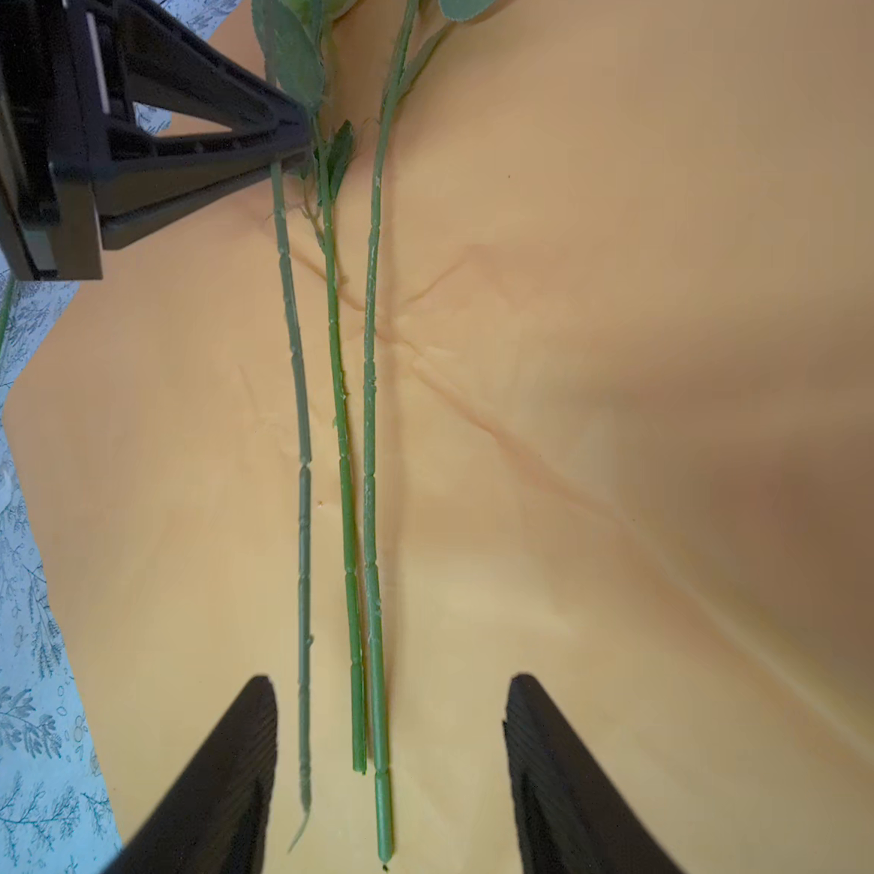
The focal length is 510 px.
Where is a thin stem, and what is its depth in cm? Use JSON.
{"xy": [327, 194], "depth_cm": 28.5}
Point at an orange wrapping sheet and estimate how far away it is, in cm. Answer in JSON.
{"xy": [752, 250], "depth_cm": 17.6}
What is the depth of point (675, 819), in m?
0.154
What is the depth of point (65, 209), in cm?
13.9
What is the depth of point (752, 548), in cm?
15.8
